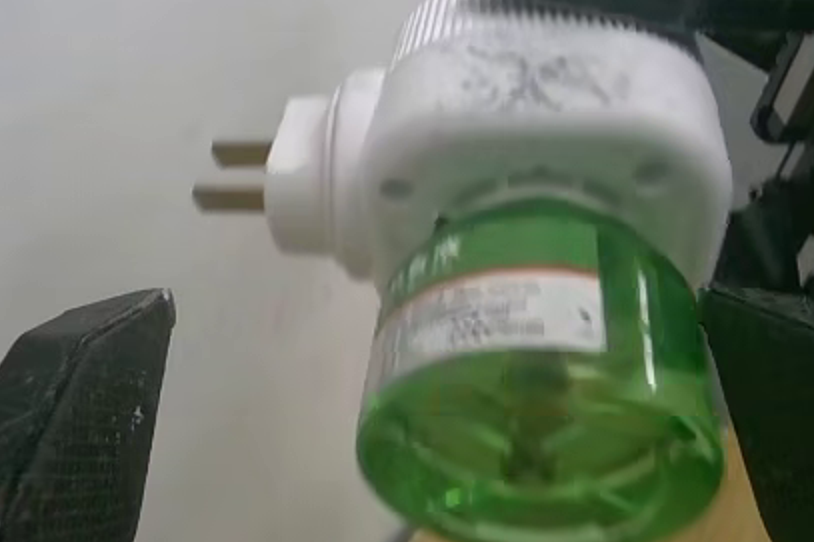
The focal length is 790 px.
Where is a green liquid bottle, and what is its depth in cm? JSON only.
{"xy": [539, 377], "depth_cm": 8.1}
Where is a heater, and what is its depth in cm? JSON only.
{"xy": [539, 119], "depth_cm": 8.9}
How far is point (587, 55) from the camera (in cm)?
9.4
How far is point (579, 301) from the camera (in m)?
0.083
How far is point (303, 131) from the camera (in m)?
0.106
